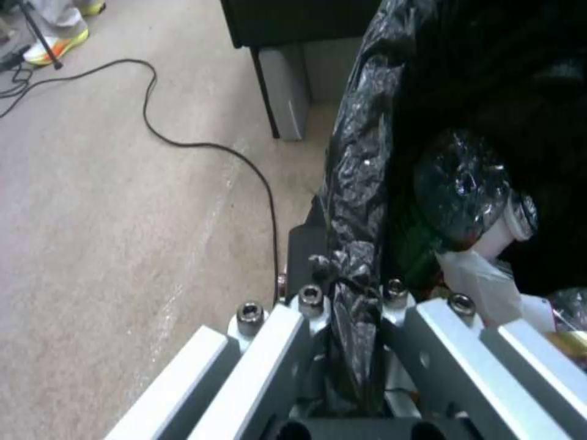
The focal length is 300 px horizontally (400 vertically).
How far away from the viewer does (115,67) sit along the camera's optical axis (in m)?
1.084

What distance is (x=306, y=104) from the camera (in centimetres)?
68.9

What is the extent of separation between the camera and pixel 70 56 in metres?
1.236

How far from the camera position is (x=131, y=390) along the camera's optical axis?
45.8 cm

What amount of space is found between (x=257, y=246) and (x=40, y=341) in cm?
41.6

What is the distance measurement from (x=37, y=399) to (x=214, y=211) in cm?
37.0

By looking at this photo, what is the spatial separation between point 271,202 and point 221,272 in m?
0.143

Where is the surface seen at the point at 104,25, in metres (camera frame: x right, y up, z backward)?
(-0.849, 0.675, -1.334)

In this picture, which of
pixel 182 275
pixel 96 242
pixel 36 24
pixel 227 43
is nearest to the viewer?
pixel 182 275

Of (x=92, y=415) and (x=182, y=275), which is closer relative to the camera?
(x=92, y=415)

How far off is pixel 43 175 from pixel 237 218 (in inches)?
24.80

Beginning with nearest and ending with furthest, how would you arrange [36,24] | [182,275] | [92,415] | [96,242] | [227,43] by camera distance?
[92,415], [182,275], [96,242], [227,43], [36,24]

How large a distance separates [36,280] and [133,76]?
0.619m

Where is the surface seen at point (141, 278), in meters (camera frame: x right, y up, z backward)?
(-0.287, -0.078, -0.565)

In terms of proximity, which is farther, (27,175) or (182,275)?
(27,175)

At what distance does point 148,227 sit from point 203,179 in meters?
0.139

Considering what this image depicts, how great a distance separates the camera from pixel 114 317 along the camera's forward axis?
0.532 m

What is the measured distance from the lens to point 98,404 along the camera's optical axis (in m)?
0.456

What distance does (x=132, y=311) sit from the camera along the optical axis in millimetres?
530

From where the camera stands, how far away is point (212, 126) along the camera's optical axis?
771 millimetres

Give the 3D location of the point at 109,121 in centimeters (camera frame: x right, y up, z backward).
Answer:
(-55.2, 23.4, -89.5)

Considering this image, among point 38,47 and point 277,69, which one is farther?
point 38,47

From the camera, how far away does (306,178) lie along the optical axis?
607mm
